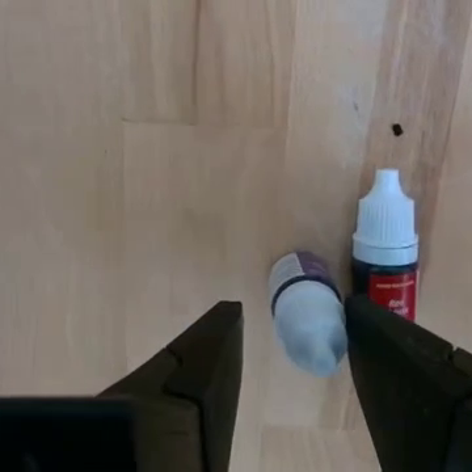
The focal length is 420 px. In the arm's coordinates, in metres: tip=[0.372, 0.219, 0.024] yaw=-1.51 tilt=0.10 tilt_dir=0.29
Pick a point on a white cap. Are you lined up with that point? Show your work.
White cap: pixel (384, 236)
Spot straight below the gripper: (295, 310)
Offset right in the image ≈ 0.024 m
Offset up in the image ≈ 0.017 m
Image right, in the arm's axes = (cos(yaw), sin(yaw)) = (cos(-1.51), sin(-1.51)) = (0.061, -0.998)
Image up, in the arm's axes = (-sin(yaw), cos(yaw)) = (0.998, 0.061)
Move = offset right × image right + offset up × image up = 0.024 × (0.061, -0.998) + 0.017 × (0.998, 0.061) = (0.018, -0.023) m
Goal = tip + move = (0.372, 0.219) + (0.018, -0.023) = (0.390, 0.196) m
Length of the move = √(0.018² + (-0.023)²) = 0.029 m
Lined up (within 0.02 m)? 0.029 ≥ 0.02, so no
